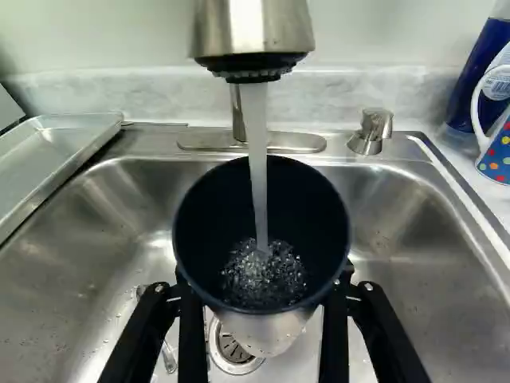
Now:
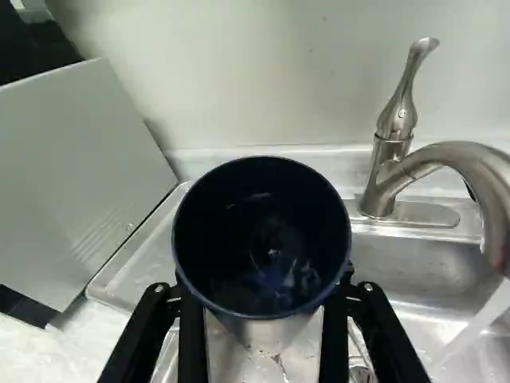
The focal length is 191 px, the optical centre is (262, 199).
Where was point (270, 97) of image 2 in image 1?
out of view
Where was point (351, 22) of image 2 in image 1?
out of view
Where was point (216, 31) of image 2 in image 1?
out of view
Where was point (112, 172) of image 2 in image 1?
out of view
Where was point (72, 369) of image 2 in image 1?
out of view
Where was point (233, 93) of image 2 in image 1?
out of view
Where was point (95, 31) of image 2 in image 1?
out of view
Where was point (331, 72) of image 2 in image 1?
out of view
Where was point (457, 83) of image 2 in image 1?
out of view
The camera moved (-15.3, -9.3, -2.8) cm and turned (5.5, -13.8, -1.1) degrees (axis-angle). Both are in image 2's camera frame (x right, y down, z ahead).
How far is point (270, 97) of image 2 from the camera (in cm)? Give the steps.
Match in image 1: out of view, so can't triangulate
Depth ≈ 38.1 cm
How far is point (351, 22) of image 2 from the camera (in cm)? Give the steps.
Match in image 1: out of view, so can't triangulate
Depth ≈ 27.7 cm
